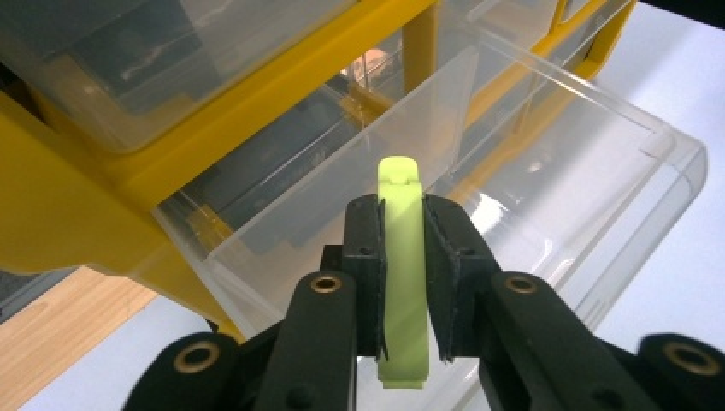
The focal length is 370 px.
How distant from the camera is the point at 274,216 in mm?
109

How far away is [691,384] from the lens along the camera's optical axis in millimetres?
53

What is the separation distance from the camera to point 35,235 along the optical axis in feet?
0.244

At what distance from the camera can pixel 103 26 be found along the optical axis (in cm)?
7.3

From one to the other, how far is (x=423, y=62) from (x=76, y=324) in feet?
1.194

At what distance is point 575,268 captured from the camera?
0.281 metres

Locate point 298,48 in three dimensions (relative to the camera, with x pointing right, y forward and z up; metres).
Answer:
(-0.019, 0.106, 0.045)

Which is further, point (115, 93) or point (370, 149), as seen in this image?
point (370, 149)

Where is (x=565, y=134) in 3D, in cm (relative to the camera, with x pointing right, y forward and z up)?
(18.8, 34.4, 6.6)

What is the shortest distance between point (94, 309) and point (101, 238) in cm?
31.4

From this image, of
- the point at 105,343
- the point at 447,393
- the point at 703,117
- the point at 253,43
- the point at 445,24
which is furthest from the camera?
the point at 703,117

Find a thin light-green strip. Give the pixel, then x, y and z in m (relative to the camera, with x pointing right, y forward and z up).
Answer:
[402, 257], at (0.009, 0.089, -0.012)

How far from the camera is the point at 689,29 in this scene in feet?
1.284

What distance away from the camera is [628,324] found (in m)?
0.258

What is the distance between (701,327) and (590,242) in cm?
8.5

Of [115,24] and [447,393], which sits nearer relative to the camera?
[115,24]

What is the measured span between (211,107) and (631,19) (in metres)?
0.495

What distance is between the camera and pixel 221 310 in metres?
0.136
